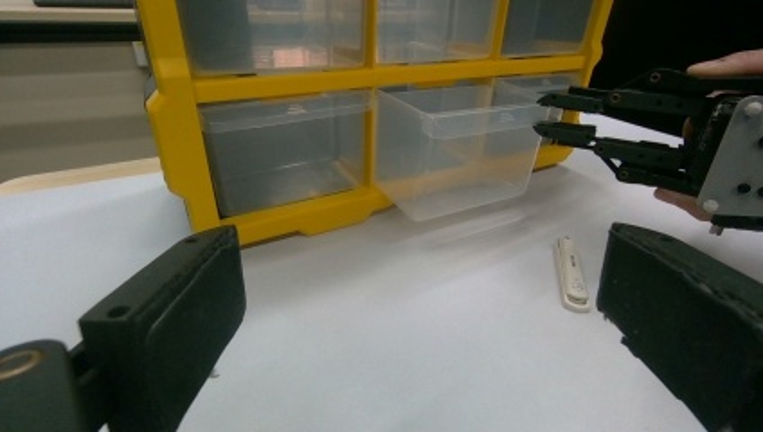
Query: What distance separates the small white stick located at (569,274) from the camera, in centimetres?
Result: Somewhere near 26.3 centimetres.
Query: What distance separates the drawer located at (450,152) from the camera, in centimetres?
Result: Somewhere near 26.3 centimetres.
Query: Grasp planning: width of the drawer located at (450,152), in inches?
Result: 4.8 inches, roughly.
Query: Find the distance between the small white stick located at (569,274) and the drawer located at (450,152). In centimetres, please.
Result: roughly 11.5 centimetres
